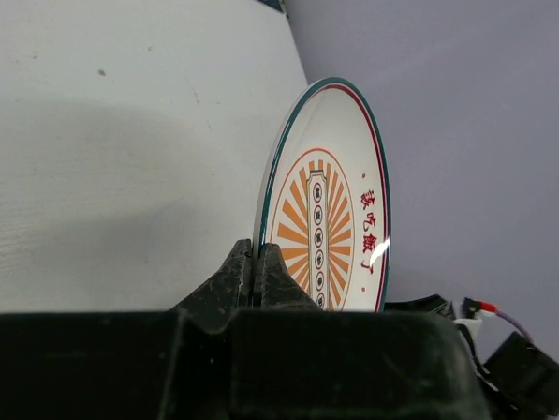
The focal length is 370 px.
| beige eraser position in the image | not visible |
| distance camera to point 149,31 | 39.5cm |
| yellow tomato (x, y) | no yellow tomato in view |
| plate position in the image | 327,206 |
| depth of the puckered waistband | not found |
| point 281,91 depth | 57.5cm |
